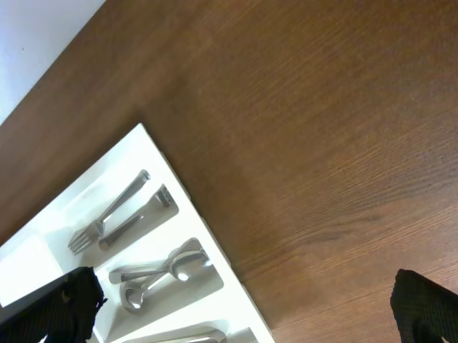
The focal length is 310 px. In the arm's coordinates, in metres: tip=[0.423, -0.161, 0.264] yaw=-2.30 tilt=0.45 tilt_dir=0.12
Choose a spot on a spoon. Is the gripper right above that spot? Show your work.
Spoon: at (190, 261)
Where the gripper would land: (327, 171)
Offset right in the picture ≈ -0.173 m
Offset up in the picture ≈ -0.132 m
Picture right, in the arm's axes = (cos(yaw), sin(yaw)) = (cos(-2.30), sin(-2.30)) = (-0.666, -0.746)
Picture up, in the arm's axes = (-sin(yaw), cos(yaw)) = (0.746, -0.666)
Move = offset right × picture right + offset up × picture up = -0.173 × (-0.666, -0.746) + (-0.132) × (0.746, -0.666) = (0.017, 0.217) m
Goal = tip + move = (0.423, -0.161) + (0.017, 0.217) = (0.440, 0.056) m
Length of the move = √(0.017² + 0.217²) = 0.218 m
Lined up (within 0.02 m)? 0.218 ≥ 0.02, so no
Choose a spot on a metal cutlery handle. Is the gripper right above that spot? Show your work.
Metal cutlery handle: at (143, 177)
Where the gripper would land: (327, 171)
Offset right in the picture ≈ -0.245 m
Offset up in the picture ≈ -0.022 m
Picture right, in the arm's axes = (cos(yaw), sin(yaw)) = (cos(-2.30), sin(-2.30)) = (-0.666, -0.746)
Picture up, in the arm's axes = (-sin(yaw), cos(yaw)) = (0.746, -0.666)
Move = offset right × picture right + offset up × picture up = -0.245 × (-0.666, -0.746) + (-0.022) × (0.746, -0.666) = (0.147, 0.197) m
Goal = tip + move = (0.423, -0.161) + (0.147, 0.197) = (0.570, 0.036) m
Length of the move = √(0.147² + 0.197²) = 0.246 m
Lined up (within 0.02 m)? 0.246 ≥ 0.02, so no
